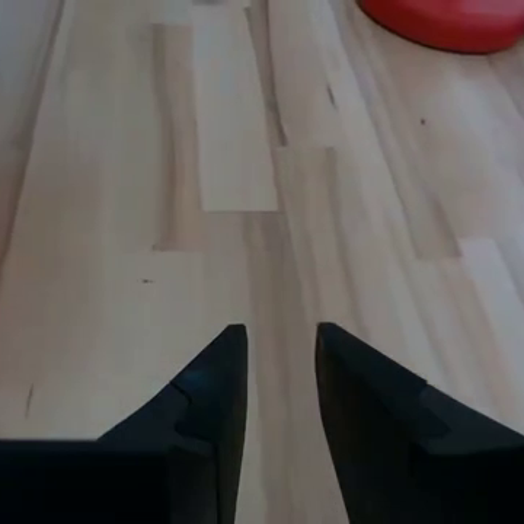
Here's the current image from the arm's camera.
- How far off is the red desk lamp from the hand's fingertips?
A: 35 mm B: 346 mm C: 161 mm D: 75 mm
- B
